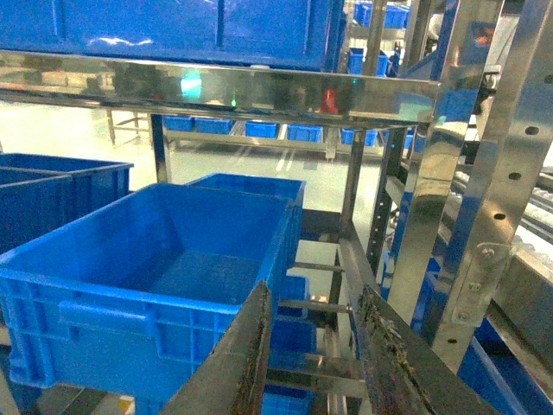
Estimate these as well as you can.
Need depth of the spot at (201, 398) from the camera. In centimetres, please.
It's 6.1 centimetres away.
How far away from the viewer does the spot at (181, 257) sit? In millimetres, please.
Estimated at 785 millimetres.
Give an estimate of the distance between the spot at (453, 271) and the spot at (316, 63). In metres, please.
That's roughly 0.304 metres.
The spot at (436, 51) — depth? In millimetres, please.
The camera is 334 millimetres from the spot at (436, 51).
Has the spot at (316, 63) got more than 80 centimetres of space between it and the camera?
no
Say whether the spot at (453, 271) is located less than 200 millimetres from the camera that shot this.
no
